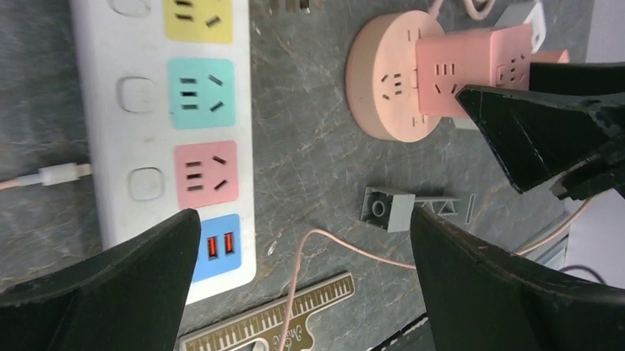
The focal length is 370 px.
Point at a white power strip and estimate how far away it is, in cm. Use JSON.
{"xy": [161, 24], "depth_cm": 16.4}
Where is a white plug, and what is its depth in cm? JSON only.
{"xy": [524, 13], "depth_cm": 38.1}
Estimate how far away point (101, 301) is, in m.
0.078
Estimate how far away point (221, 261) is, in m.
0.206
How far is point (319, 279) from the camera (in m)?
0.300
